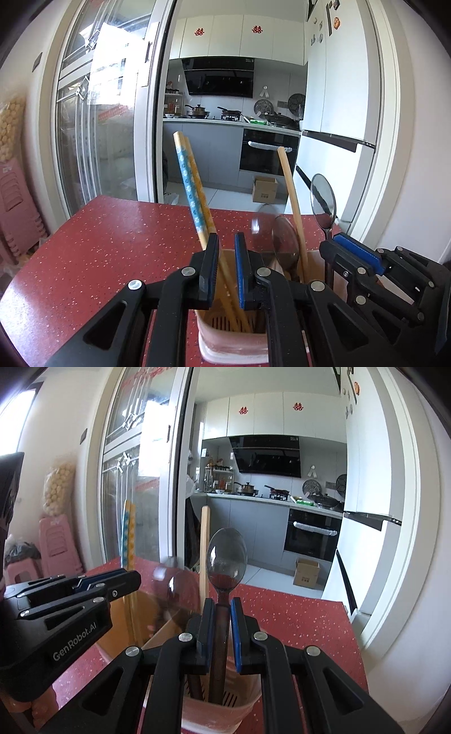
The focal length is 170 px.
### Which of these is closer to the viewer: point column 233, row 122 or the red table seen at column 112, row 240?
The red table seen at column 112, row 240

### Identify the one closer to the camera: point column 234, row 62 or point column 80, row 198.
Point column 80, row 198

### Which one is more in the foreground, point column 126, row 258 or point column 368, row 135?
Point column 126, row 258

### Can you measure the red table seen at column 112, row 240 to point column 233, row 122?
1.635m

